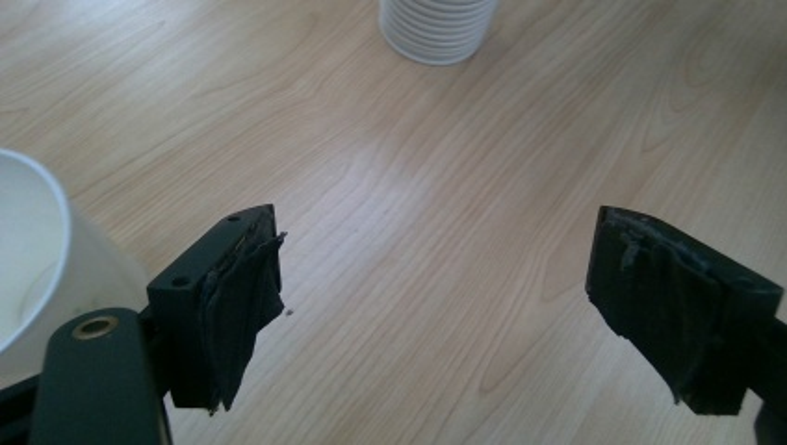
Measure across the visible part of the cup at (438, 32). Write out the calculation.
True span ≈ 6.7 cm
Edge pixels: (381, 32), (485, 32)
Apparent span = 485 - 381 = 104 px
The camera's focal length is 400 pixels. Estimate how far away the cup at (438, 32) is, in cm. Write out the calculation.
Depth = focal length * true span / apparent span = 400 * 6.7 / 104 = 25.8 cm
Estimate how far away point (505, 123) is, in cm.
25.3
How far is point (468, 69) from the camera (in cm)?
26.6
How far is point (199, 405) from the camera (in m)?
0.070
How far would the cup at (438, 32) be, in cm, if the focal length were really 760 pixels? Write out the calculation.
Depth = focal length * true span / apparent span = 760 * 6.7 / 104 = 49.0 cm
